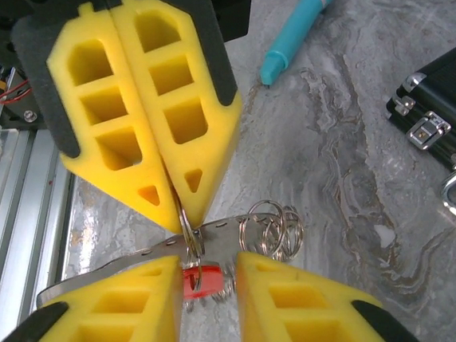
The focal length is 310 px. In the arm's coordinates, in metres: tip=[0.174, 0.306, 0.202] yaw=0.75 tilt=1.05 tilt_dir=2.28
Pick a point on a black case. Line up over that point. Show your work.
Black case: at (424, 106)
Going straight down, the gripper lands at: (198, 329)
Error right in the image ≈ 0.226 m
Error up in the image ≈ 0.186 m
Image right, in the arm's axes = (cos(yaw), sin(yaw)) = (cos(0.75), sin(0.75)) = (0.732, 0.682)
Image up, in the arm's axes = (-sin(yaw), cos(yaw)) = (-0.682, 0.732)
Move = error right × image right + error up × image up = 0.226 × (0.732, 0.682) + 0.186 × (-0.682, 0.732) = (0.039, 0.290) m
New position = tip + move = (0.174, 0.306) + (0.039, 0.290) = (0.213, 0.596) m
Distance to move = √(0.039² + 0.290²) = 0.293 m
Lined up already (within 0.02 m)? 0.293 ≥ 0.02, so no
